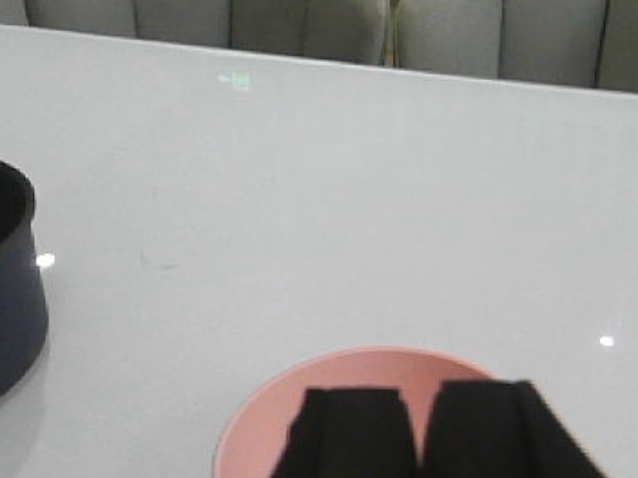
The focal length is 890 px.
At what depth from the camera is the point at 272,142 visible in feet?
2.450

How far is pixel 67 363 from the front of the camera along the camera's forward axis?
0.502m

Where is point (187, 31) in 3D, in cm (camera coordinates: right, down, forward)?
(-17.9, -28.5, 123.8)

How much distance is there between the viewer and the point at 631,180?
676 mm

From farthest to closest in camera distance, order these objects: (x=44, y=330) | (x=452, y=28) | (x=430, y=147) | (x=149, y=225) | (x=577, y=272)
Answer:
(x=452, y=28), (x=430, y=147), (x=149, y=225), (x=577, y=272), (x=44, y=330)

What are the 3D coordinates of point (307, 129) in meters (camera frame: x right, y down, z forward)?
(-0.010, -0.094, 0.767)

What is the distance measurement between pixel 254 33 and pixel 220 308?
0.752 meters

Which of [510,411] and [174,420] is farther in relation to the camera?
[174,420]

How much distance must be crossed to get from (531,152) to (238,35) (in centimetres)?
62.8

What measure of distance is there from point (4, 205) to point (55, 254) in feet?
0.256

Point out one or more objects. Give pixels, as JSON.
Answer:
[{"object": "bowl", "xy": [274, 448]}]

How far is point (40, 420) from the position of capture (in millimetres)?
464

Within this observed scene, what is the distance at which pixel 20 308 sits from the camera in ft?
1.542

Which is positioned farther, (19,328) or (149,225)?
(149,225)

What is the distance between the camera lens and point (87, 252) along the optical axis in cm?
59.9

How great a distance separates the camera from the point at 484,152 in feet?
2.372

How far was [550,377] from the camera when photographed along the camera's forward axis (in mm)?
479

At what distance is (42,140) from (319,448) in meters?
0.705
